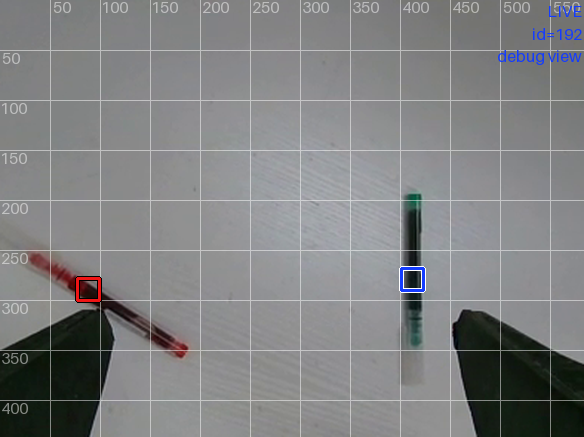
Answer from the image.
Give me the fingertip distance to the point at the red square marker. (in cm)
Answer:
25.2 centimeters
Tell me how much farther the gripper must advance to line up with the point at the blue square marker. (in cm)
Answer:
17.6 centimeters
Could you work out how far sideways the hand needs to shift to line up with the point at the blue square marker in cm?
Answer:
8.6 centimeters right
